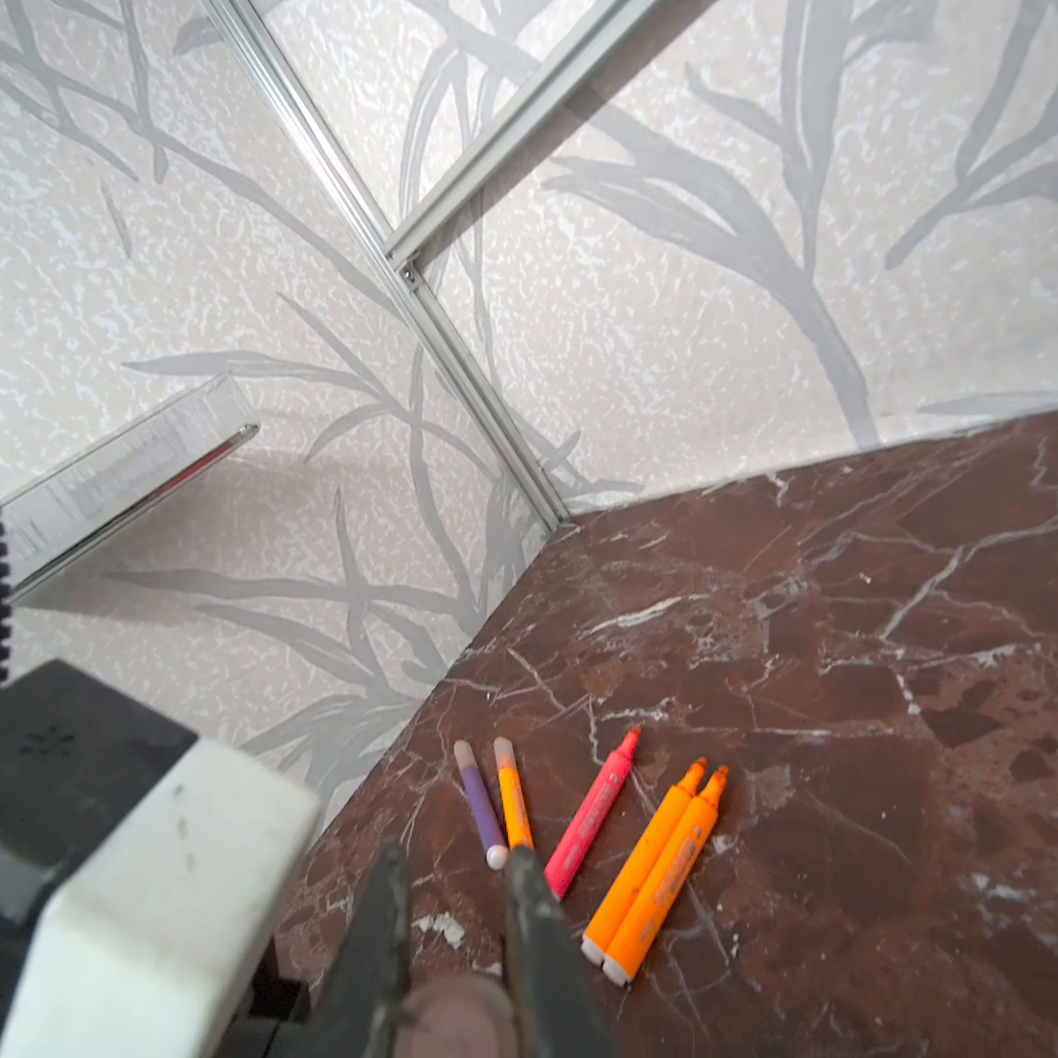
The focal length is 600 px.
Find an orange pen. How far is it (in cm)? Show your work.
Position in the image: (637, 931)
Opposite edges: (611, 978), (726, 776)
Apparent size = √((726 − 611)² + (978 − 776)²) = 232 px
Actual size ≈ 11.9 cm
Distance from the camera = focal length × actual size / apparent size = 600 × 11.9 / 232 = 30.8 cm
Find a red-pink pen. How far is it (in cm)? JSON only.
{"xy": [589, 817], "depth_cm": 37.5}
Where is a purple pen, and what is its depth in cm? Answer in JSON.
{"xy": [465, 755], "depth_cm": 51.2}
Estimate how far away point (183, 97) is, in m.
0.650
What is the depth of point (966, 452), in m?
0.434
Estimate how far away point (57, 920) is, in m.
0.057
